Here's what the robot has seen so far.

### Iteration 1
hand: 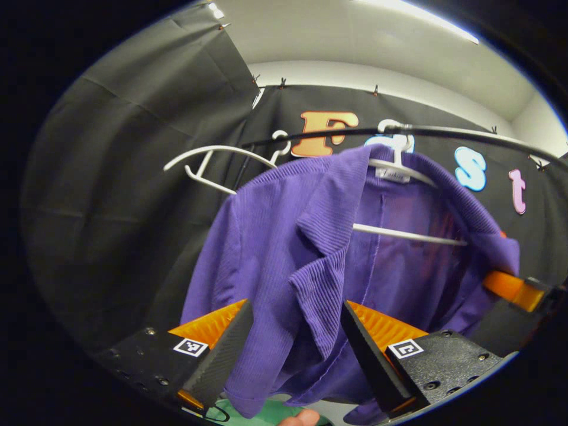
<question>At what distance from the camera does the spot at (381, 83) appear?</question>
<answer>42.9 inches.</answer>
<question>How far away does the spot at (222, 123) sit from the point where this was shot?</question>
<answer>31.2 inches.</answer>
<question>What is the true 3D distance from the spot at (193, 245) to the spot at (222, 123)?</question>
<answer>26.0 inches.</answer>
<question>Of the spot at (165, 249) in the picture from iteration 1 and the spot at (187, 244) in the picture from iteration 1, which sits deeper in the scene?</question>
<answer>The spot at (187, 244) in the picture from iteration 1.</answer>

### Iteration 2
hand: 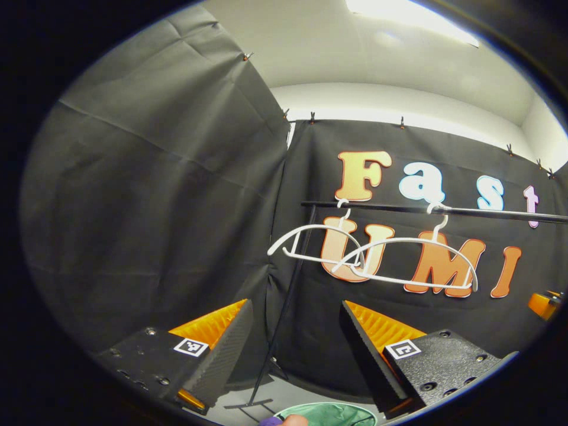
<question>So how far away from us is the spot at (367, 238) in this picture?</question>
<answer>29.2 inches.</answer>
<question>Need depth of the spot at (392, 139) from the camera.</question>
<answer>32.0 inches.</answer>
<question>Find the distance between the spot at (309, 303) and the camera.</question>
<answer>32.5 inches.</answer>
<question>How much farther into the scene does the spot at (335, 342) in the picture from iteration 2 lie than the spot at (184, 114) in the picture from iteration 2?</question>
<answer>9.6 inches.</answer>
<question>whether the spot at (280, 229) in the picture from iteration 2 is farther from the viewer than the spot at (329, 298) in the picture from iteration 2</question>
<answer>Yes.</answer>
